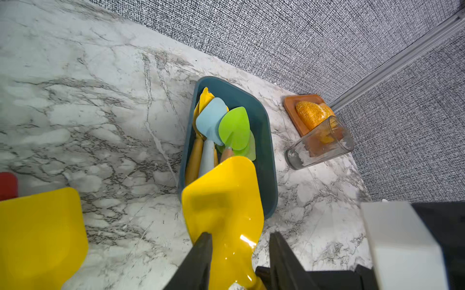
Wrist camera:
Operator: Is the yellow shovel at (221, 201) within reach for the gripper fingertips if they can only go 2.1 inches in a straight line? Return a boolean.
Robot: True
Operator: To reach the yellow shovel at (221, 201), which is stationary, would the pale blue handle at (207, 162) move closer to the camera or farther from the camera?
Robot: Closer.
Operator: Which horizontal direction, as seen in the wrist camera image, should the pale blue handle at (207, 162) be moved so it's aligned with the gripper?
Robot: Right.
